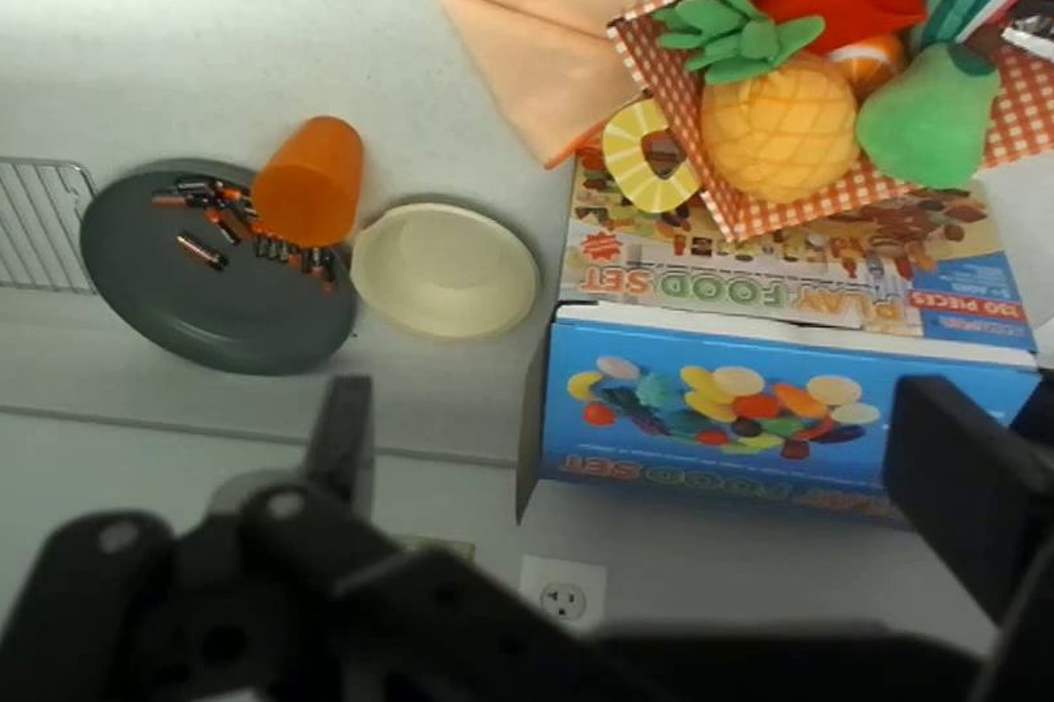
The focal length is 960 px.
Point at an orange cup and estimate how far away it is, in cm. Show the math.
Pixel: (310, 182)
Edge pixels: (272, 241), (359, 139)
Apparent size = √((359 - 272)² + (241 - 139)²) = 134 px
Actual size ≈ 10.2 cm
Distance from the camera = focal length × actual size / apparent size = 960 × 10.2 / 134 = 73.1 cm
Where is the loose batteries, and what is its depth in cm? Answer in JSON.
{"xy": [201, 249], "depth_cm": 85.0}
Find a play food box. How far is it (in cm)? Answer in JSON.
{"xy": [760, 399], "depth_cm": 61.3}
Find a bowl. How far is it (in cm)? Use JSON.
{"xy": [447, 268], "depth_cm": 82.6}
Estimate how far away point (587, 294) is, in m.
0.61
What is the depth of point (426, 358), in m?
0.91
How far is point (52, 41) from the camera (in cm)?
74.0
